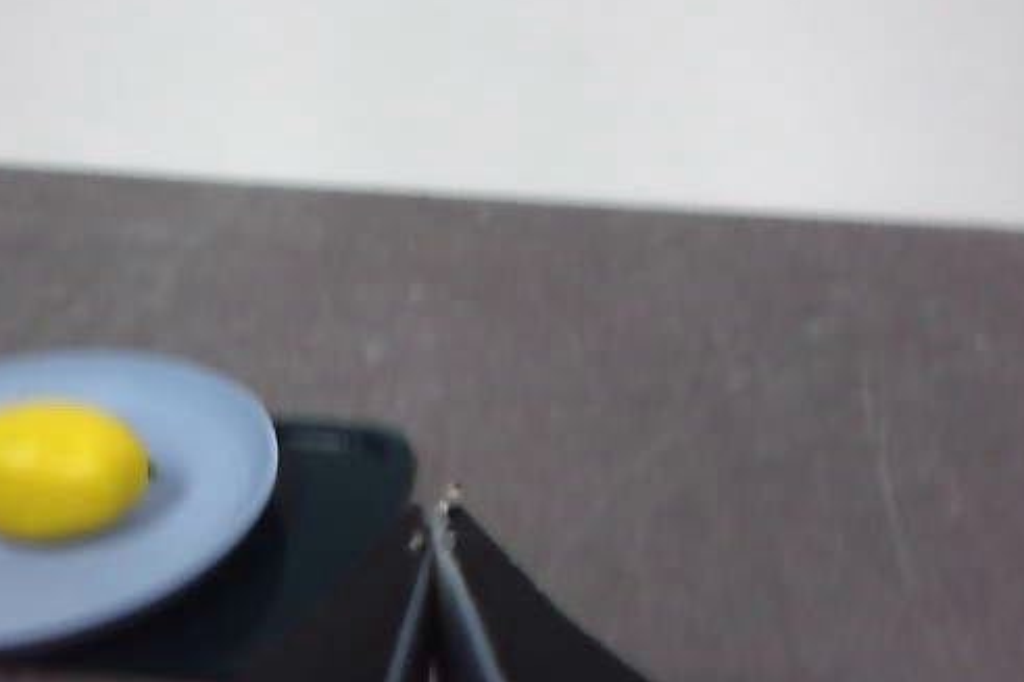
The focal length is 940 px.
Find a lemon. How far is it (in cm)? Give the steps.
Pixel: (44, 470)
Edges: (45, 401), (45, 541)
Size in pixels = 541 - 401 = 140 px
True size ≈ 5.6 cm
Depth = focal length × true size / size in pixels = 940 × 5.6 / 140 = 37.6 cm
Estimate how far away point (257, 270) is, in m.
0.641
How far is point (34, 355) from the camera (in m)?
0.534
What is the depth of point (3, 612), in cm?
36.0
